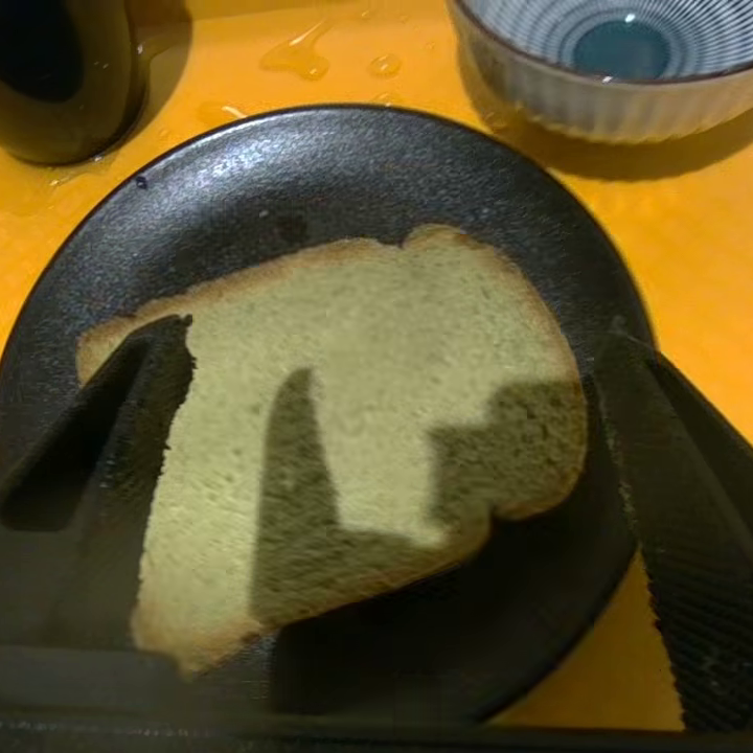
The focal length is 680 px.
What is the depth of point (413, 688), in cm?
16.4
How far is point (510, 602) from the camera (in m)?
0.164
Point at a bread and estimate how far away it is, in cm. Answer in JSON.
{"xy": [380, 425], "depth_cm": 17.5}
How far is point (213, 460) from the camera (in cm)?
18.0
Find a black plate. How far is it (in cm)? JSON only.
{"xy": [310, 176], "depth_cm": 21.7}
